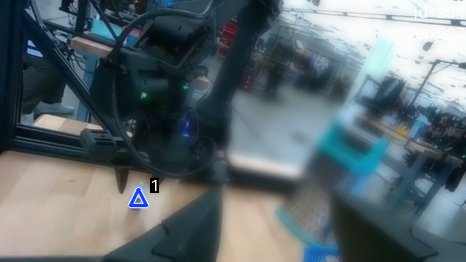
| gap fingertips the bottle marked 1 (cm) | 40.6 |
